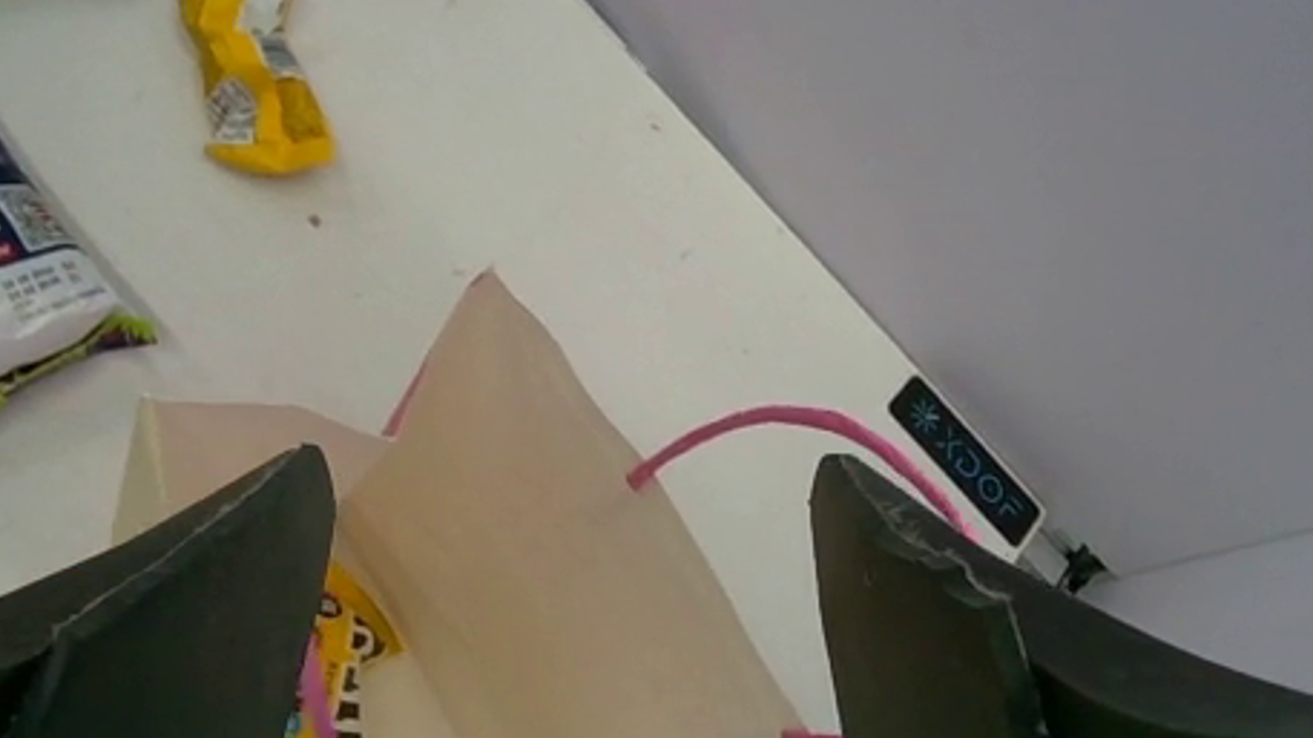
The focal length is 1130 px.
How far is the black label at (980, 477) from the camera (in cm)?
65.8
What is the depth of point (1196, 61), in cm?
45.3
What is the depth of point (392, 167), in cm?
58.1
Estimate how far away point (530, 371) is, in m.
0.292
